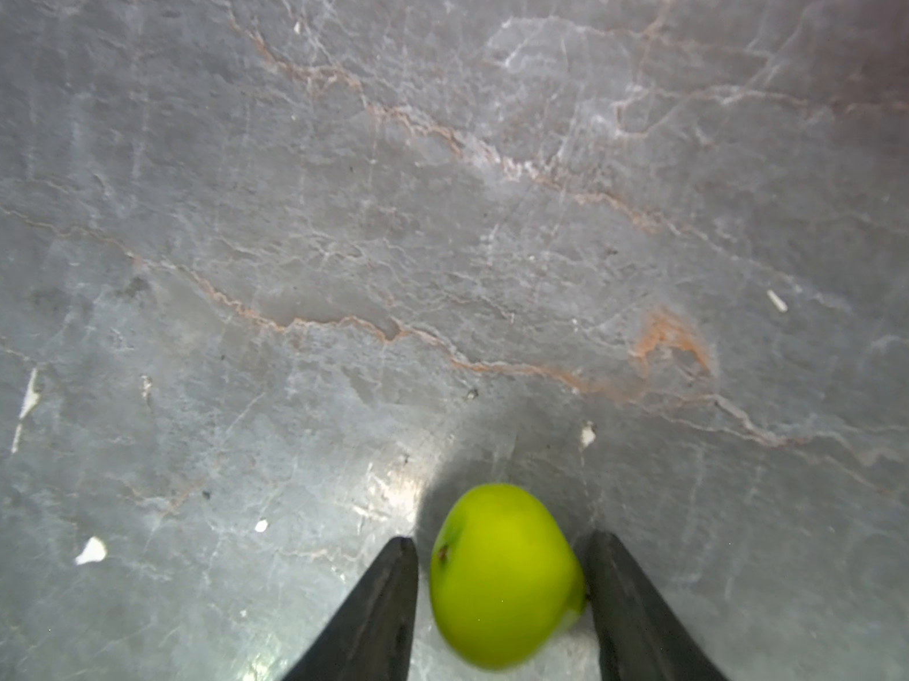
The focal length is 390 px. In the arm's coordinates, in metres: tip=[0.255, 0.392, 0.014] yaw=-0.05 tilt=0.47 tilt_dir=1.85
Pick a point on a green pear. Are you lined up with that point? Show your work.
Green pear: at (506, 590)
Spot straight below the gripper: (496, 555)
Gap right in the image ≈ 0.004 m
Gap up in the image ≈ 0.002 m
Image right, in the arm's axes = (cos(yaw), sin(yaw)) = (cos(-0.05), sin(-0.05)) = (0.999, -0.050)
Image up, in the arm's axes = (-sin(yaw), cos(yaw)) = (0.050, 0.999)
Move = gap right × image right + gap up × image up = 0.004 × (0.999, -0.050) + 0.002 × (0.050, 0.999) = (0.004, 0.002) m
Goal = tip + move = (0.255, 0.392) + (0.004, 0.002) = (0.259, 0.394) m
Distance to move = √(0.004² + 0.002²) = 0.004 m
Lined up (within 0.02 m)? 0.004 < 0.02, so yes
